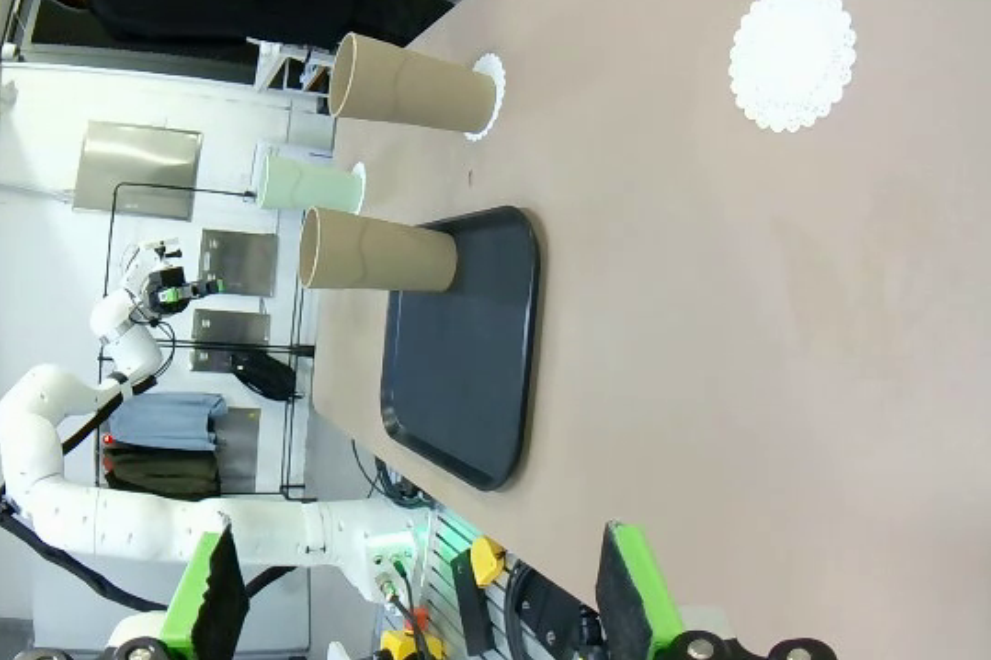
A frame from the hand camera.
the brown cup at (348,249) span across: 6.8 cm.
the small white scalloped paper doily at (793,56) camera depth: 31.4 cm.
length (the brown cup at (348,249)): 16.7 cm.
